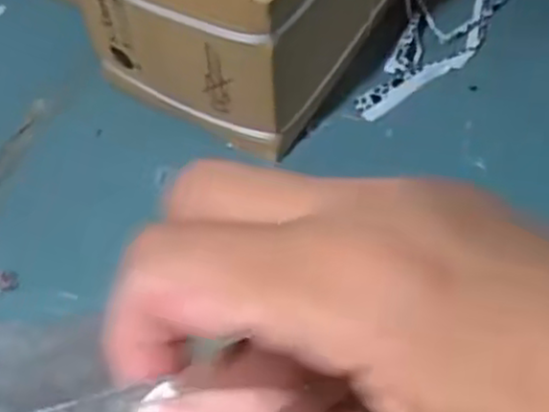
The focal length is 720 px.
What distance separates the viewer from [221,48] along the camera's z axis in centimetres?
75.5

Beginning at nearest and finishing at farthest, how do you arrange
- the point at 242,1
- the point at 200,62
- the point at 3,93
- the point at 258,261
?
1. the point at 258,261
2. the point at 242,1
3. the point at 200,62
4. the point at 3,93

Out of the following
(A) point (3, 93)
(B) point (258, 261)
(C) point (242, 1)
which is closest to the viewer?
(B) point (258, 261)

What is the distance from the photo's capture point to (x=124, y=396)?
0.452ft

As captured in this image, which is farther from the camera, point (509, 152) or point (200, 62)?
point (509, 152)

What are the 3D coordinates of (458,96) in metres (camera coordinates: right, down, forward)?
(0.244, -0.146, 0.955)

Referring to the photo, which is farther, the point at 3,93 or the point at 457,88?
the point at 3,93

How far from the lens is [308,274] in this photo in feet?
0.377

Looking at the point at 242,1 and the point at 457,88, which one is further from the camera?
the point at 457,88

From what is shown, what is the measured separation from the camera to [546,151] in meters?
0.916

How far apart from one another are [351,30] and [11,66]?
947 millimetres

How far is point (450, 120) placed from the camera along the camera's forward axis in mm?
940

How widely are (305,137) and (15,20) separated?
909mm

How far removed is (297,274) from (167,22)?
0.686 meters

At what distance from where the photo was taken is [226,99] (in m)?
0.817

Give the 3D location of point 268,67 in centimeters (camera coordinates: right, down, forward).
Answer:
(-0.6, -14.7, 75.5)

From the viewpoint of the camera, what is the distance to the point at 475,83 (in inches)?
37.74

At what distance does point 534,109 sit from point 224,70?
1.380 ft

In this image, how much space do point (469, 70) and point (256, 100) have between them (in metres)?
0.334

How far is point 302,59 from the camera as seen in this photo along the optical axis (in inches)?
31.37

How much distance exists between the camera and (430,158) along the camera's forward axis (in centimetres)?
90.5

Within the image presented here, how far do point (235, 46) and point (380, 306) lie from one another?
26.14 inches

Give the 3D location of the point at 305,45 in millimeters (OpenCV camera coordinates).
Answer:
(34, -178, 787)
